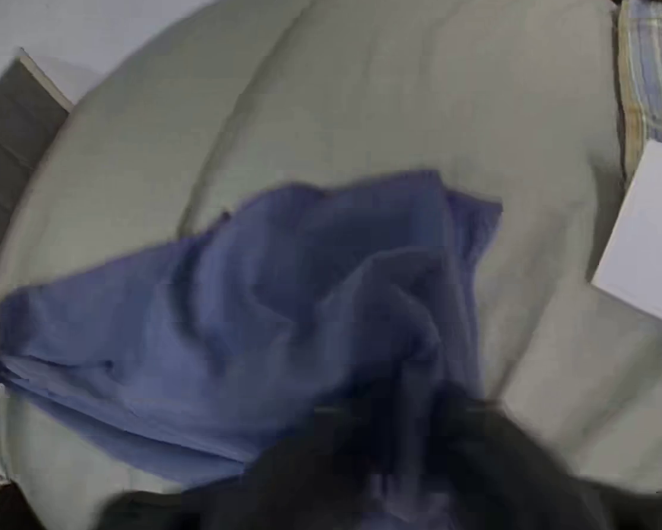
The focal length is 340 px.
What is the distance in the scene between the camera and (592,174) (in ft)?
0.50

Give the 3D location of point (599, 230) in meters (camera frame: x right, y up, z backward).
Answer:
(0.142, 0.018, -0.139)

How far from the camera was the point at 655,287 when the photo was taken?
107 millimetres

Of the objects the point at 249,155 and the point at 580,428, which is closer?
the point at 580,428

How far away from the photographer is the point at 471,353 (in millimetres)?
144

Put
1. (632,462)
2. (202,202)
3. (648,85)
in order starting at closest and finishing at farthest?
(632,462) < (648,85) < (202,202)

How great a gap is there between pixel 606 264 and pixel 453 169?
108 millimetres

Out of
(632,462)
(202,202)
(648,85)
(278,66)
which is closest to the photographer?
(632,462)

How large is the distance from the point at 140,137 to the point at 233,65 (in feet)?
0.54

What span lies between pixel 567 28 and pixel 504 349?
30.1cm

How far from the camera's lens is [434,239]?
162 millimetres

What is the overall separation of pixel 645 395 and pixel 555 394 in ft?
0.16

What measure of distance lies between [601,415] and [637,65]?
254 millimetres

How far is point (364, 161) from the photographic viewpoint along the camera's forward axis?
0.22 meters

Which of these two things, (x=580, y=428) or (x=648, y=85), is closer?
(x=580, y=428)

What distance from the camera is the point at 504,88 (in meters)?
0.20

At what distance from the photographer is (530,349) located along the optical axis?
0.14 meters

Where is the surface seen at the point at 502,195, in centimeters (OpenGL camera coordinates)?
(9.7, 4.0, -17.2)

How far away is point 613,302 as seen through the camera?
0.406ft

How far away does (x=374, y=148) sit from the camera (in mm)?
225

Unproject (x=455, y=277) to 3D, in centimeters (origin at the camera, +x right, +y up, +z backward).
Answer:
(5.9, -0.6, -15.3)

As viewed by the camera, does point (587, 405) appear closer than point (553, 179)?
Yes

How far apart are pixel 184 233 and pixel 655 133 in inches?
14.11
